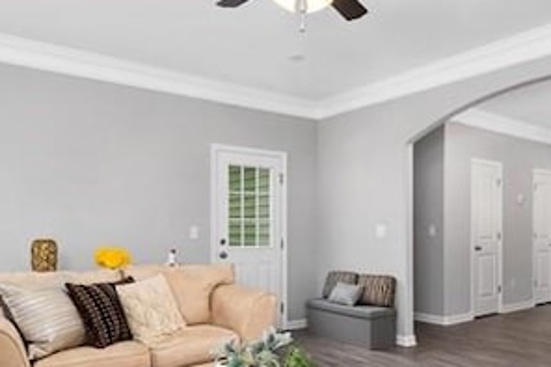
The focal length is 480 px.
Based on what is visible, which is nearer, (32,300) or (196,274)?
(32,300)

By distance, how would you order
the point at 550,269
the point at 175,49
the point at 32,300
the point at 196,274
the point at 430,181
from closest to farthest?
the point at 32,300, the point at 196,274, the point at 175,49, the point at 430,181, the point at 550,269

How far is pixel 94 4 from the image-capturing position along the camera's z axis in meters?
3.73

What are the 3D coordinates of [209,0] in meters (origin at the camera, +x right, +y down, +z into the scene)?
(-0.40, -1.20, 3.57)

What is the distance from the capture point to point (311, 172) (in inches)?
236

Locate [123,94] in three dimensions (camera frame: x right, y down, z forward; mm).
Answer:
(-1348, -787, 4939)

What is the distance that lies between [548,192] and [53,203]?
6839 millimetres

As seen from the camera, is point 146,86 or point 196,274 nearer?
point 196,274

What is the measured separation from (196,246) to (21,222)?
1.51 meters

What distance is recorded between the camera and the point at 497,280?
251 inches

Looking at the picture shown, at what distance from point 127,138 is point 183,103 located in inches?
26.9

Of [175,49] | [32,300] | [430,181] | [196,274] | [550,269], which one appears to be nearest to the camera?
[32,300]

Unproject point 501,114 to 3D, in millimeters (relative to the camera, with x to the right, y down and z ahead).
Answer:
(3101, -927, 6346)

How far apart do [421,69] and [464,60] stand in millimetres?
473

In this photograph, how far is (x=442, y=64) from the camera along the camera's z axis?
442 cm

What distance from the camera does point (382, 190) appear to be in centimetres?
509

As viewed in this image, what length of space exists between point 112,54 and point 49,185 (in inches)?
49.5

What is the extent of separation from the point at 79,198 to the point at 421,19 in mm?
3258

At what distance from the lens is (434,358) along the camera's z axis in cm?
411

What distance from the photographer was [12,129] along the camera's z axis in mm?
4444

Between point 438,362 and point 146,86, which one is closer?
point 438,362

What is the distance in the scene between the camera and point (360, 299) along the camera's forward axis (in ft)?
16.4

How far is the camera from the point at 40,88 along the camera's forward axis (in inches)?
180
